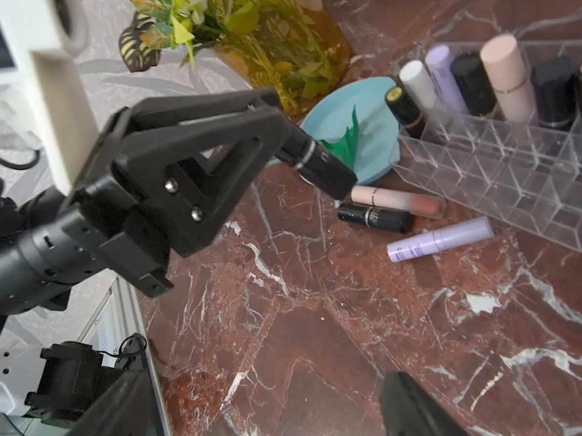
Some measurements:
Which way must you shift to be aligned with the blue dish seen at column 327, row 121: left or right?
right

Quick one: depth of the blue dish seen at column 327, row 121 in metres? Just the number.
0.455

